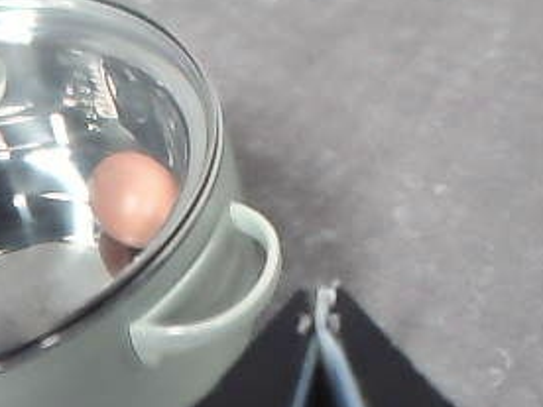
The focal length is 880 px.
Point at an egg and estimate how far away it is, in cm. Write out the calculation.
Pixel: (132, 197)
Edges: (104, 232), (155, 160)
Size in pixels = sqrt((155 - 104)^2 + (232 - 160)^2) = 88 px
Actual size: about 4.4 cm
Distance = focal length * actual size / size in pixels = 880 * 4.4 / 88 = 44.0 cm
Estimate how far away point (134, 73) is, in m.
0.440
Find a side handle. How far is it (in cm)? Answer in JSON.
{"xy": [207, 291], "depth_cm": 35.4}
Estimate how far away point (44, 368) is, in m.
0.308
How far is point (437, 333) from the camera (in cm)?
45.8
